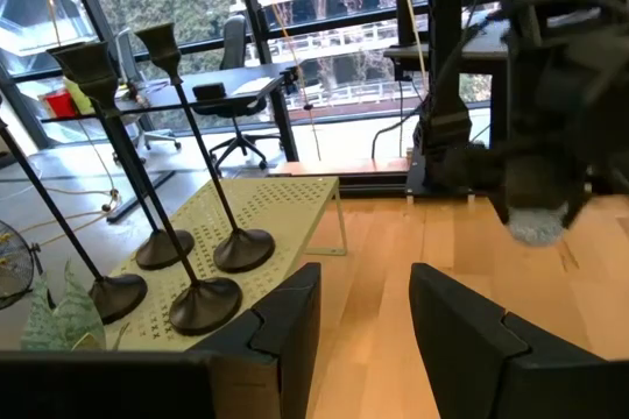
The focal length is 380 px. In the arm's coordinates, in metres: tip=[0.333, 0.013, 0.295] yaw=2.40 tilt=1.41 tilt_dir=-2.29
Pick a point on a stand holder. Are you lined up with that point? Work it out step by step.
Stand holder: pixel (205, 306)
Spot straight below the gripper: below the image
Gap right in the image ≈ -0.145 m
Gap up in the image ≈ 0.169 m
Image right, in the arm's axes = (cos(yaw), sin(yaw)) = (cos(2.40), sin(2.40)) = (-0.737, 0.675)
Image up, in the arm's axes = (-sin(yaw), cos(yaw)) = (-0.675, -0.737)
Move = gap right × image right + gap up × image up = -0.145 × (-0.737, 0.675) + 0.169 × (-0.675, -0.737) = (-0.007, -0.222) m
Target = tip + move = (0.333, 0.013) + (-0.007, -0.222) = (0.326, -0.209) m
Distance to move = √((-0.007)² + (-0.222)²) = 0.222 m
Lined up (within 0.02 m)? 0.222 ≥ 0.02, so no
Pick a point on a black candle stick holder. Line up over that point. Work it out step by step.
Black candle stick holder: pixel (245, 250)
Spot straight below the gripper: below the image
Gap right in the image ≈ -0.123 m
Gap up in the image ≈ 0.247 m
Image right, in the arm's axes = (cos(yaw), sin(yaw)) = (cos(2.40), sin(2.40)) = (-0.737, 0.675)
Image up, in the arm's axes = (-sin(yaw), cos(yaw)) = (-0.675, -0.737)
Move = gap right × image right + gap up × image up = -0.123 × (-0.737, 0.675) + 0.247 × (-0.675, -0.737) = (-0.076, -0.265) m
Target = tip + move = (0.333, 0.013) + (-0.076, -0.265) = (0.257, -0.252) m
Distance to move = √((-0.076)² + (-0.265)²) = 0.276 m
Lined up to begin with (within 0.02 m)? 0.276 ≥ 0.02, so no
